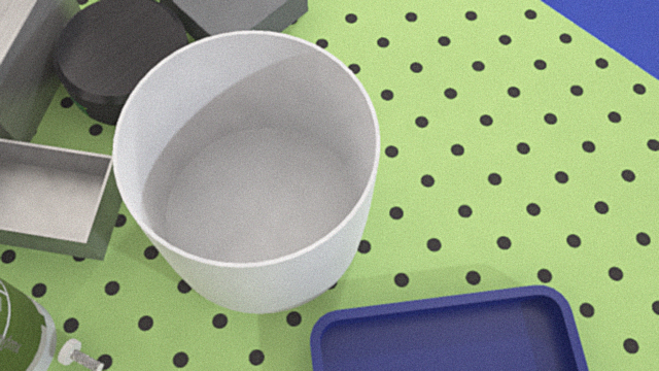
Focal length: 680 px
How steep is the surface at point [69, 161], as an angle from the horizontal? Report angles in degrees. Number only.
90
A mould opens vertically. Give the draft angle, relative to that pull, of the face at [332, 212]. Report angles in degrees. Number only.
90
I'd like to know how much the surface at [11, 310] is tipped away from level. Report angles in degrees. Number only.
90
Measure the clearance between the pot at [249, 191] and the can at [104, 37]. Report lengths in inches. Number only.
1.3
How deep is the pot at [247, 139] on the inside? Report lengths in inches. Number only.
3.8
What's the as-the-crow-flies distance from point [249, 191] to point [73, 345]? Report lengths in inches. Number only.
5.3
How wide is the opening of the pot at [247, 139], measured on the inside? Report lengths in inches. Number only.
5.0
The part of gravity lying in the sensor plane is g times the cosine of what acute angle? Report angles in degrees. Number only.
66
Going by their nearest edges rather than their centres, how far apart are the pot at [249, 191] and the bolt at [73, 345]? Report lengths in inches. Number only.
2.5
